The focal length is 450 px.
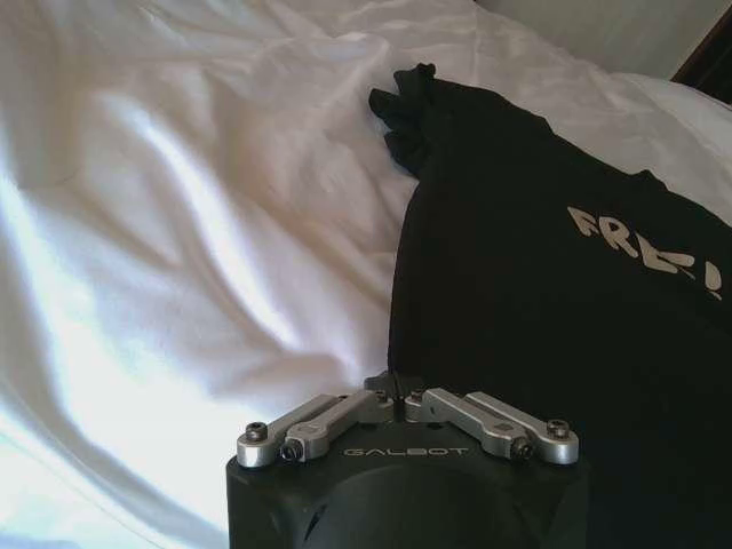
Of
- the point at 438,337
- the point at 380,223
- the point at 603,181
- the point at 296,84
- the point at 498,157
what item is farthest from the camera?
the point at 603,181

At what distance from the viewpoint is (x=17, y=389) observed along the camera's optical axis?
0.579 feet

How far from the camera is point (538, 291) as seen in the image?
32.4cm

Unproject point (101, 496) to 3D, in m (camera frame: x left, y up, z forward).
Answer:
(0.109, -0.089, 0.184)

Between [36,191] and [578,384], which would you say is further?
[578,384]

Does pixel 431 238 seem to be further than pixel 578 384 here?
Yes

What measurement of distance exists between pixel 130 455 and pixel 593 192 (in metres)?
0.493

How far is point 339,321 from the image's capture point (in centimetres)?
23.0

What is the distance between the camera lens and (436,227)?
32.6 centimetres

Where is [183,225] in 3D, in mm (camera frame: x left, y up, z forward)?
(96, 28, 234)

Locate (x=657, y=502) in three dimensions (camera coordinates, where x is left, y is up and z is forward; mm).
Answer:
(-156, -120, 241)

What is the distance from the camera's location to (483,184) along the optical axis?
39.2cm

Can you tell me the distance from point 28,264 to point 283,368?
11.8 centimetres

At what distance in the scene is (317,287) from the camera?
0.239 metres

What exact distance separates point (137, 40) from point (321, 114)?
0.545 ft

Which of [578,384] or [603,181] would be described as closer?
[578,384]

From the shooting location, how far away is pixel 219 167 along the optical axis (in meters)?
0.267

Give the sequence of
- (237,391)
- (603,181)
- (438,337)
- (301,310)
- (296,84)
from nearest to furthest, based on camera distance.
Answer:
1. (237,391)
2. (301,310)
3. (438,337)
4. (296,84)
5. (603,181)

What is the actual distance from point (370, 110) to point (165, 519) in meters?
0.344

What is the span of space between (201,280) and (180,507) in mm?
100

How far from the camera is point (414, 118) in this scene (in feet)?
1.323

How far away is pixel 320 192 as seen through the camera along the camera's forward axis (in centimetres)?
29.6

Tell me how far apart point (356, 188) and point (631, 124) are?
782 mm
